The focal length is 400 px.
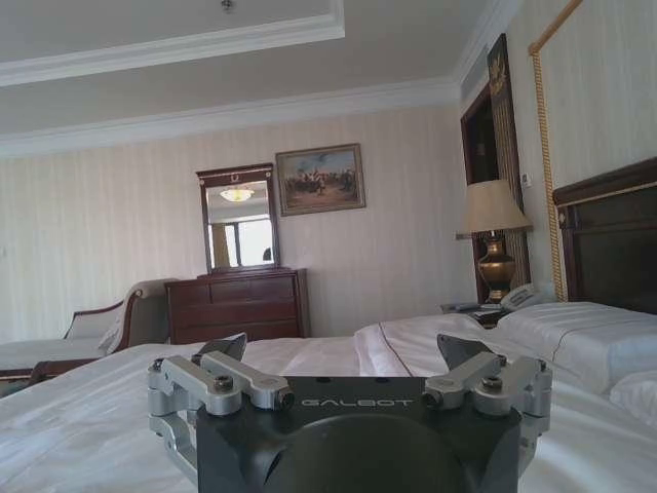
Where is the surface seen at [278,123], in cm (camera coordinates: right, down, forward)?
(-41.9, -114.8, 367.1)

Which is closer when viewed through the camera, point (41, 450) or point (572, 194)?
point (41, 450)

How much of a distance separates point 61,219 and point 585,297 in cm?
423.3

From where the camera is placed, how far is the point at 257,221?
365.1cm

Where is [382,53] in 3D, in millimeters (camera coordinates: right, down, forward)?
(431, -1464, 2999)

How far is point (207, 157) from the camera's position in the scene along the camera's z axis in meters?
3.721

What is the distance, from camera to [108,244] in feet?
12.404

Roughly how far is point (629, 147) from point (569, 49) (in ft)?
2.001

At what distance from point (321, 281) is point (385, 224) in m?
0.764

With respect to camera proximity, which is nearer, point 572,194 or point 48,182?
point 572,194

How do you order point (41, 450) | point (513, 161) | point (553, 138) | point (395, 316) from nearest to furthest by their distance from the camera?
point (41, 450), point (553, 138), point (513, 161), point (395, 316)

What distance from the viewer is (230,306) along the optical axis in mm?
3235

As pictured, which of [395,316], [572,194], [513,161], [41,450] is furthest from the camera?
[395,316]

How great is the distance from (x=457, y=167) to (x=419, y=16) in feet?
4.433

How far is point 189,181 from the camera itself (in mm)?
3731

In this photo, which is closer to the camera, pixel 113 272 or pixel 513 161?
pixel 513 161

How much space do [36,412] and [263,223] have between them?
8.707 feet

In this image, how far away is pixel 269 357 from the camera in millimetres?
1443

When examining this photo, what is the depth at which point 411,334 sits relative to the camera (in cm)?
126.3

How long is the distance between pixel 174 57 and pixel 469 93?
2.263 meters

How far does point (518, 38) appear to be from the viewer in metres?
2.231

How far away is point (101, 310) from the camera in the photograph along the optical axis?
367.9 cm

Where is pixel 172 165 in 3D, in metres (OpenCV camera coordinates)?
(-1.415, -0.781, 3.745)
